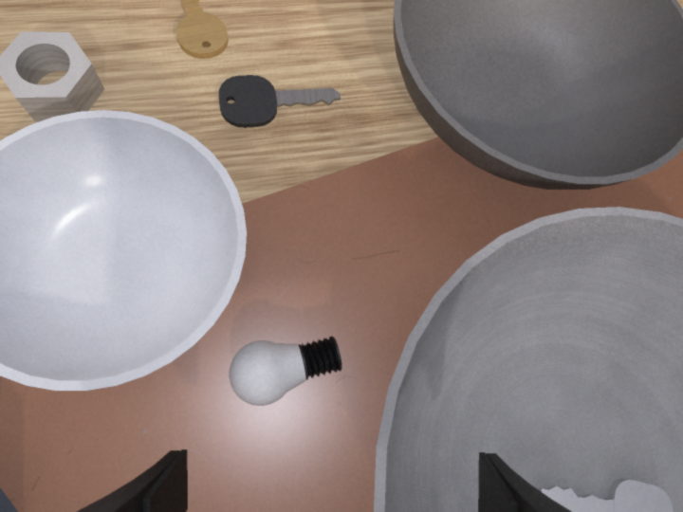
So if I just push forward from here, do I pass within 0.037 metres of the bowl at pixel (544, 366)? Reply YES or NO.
NO
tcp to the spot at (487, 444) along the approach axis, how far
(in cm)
4.9 centimetres
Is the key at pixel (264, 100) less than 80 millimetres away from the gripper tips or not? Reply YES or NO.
NO
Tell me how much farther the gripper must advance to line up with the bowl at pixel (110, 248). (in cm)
5.1 centimetres
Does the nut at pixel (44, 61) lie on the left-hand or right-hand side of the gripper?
Left
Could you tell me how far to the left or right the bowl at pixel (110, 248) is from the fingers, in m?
0.090 metres left
